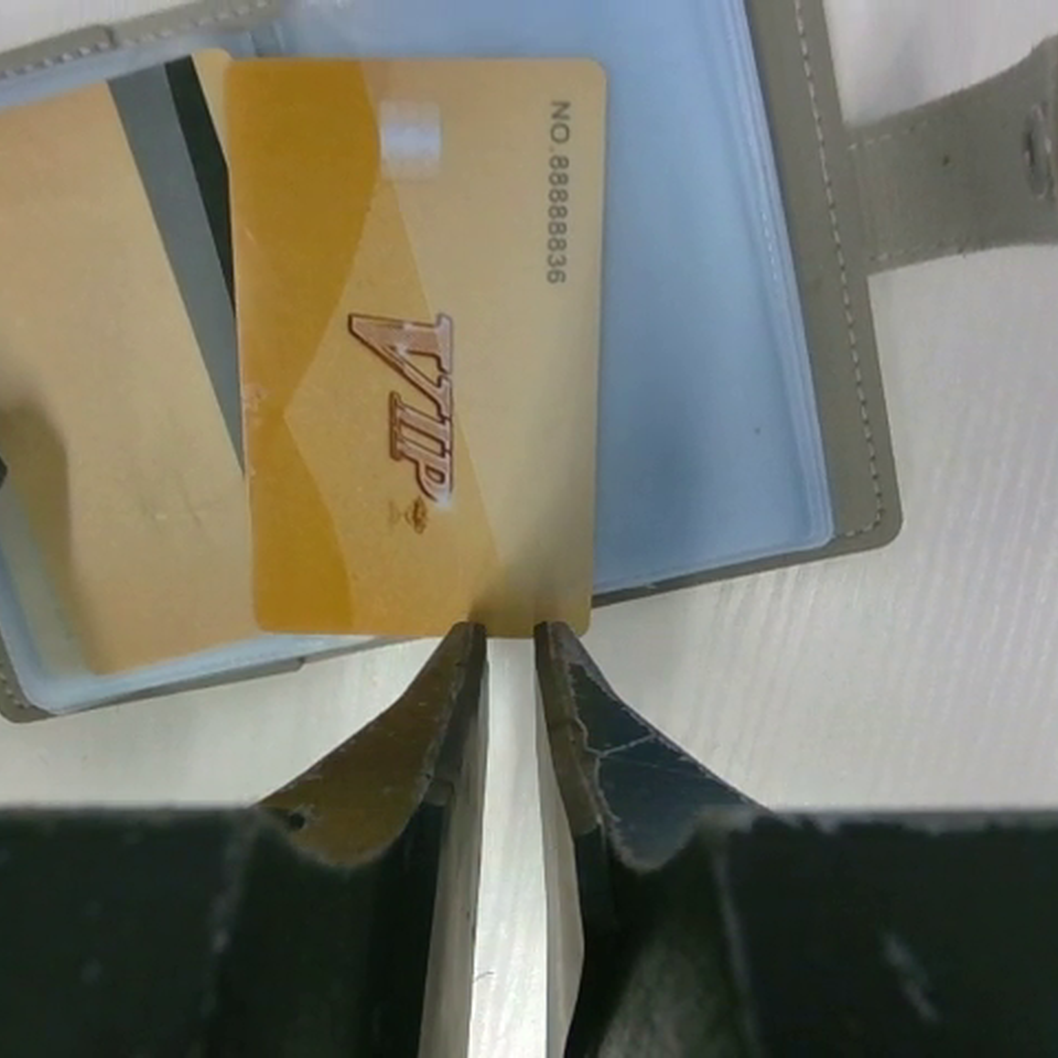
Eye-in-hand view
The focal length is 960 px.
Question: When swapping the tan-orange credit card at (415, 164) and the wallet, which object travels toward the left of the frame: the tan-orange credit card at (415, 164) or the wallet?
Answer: the wallet

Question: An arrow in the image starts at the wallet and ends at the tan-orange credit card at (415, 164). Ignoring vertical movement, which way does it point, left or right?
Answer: left

